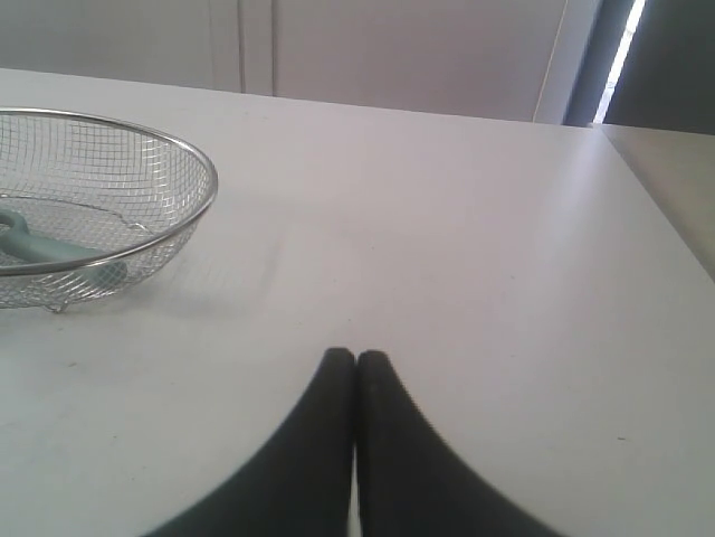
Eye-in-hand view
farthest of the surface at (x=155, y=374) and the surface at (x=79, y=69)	The surface at (x=79, y=69).
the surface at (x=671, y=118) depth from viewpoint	91 cm.
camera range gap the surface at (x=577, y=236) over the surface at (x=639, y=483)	19 cm.
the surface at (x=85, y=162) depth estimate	44 cm.
